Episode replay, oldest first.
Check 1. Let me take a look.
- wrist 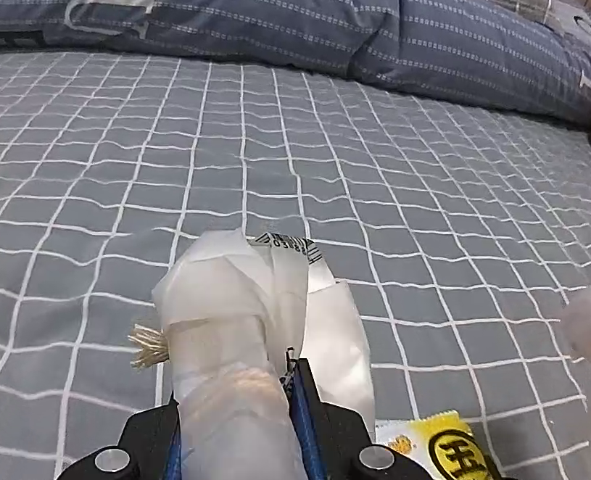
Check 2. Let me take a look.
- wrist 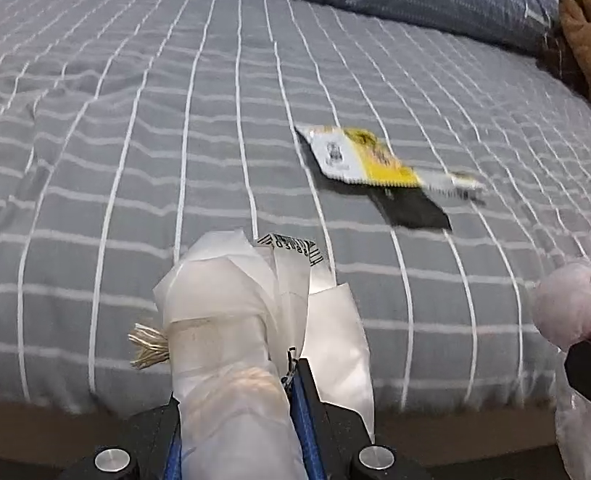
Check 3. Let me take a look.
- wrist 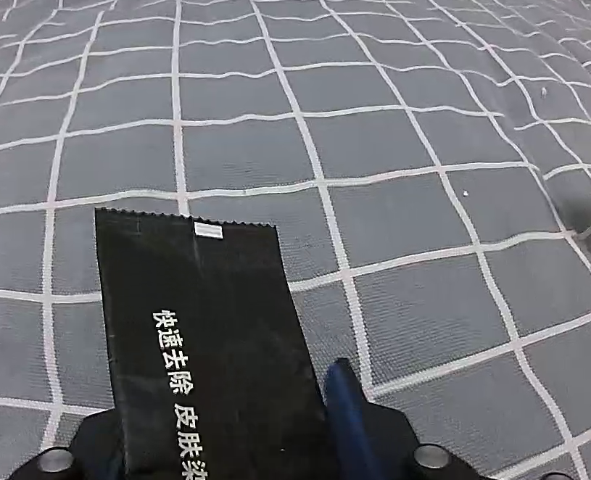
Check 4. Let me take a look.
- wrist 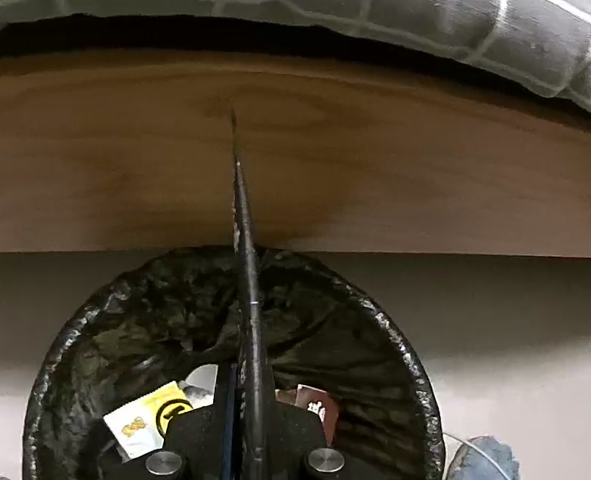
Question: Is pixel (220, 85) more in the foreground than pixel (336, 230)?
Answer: Yes.

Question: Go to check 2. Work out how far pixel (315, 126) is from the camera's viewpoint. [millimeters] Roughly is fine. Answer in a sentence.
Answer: I'd estimate 414 mm.

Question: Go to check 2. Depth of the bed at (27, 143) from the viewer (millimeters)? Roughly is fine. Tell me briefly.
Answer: Roughly 311 mm.

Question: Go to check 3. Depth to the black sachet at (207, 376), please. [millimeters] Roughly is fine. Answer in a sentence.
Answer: The depth is 93 mm.

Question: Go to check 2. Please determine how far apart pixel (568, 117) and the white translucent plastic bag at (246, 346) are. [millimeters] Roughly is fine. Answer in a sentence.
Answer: It's about 841 mm.

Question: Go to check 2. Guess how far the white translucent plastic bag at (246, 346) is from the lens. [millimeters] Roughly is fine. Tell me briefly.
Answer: About 101 mm from the camera.

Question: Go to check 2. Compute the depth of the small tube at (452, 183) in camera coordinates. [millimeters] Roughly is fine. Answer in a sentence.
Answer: That's 377 mm.

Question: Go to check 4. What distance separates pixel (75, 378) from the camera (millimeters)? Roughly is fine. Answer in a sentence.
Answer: It's 266 mm away.

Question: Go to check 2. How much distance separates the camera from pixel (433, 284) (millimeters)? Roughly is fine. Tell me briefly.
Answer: 288 mm.

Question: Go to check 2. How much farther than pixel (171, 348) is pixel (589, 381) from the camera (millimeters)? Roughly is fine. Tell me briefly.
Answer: by 25 mm

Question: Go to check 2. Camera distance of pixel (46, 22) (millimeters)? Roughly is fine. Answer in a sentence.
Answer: Pixel (46, 22) sits about 571 mm away.

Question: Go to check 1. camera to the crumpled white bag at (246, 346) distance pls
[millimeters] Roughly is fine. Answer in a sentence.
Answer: The crumpled white bag at (246, 346) sits about 100 mm away.

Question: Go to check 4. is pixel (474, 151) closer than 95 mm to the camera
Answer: No.

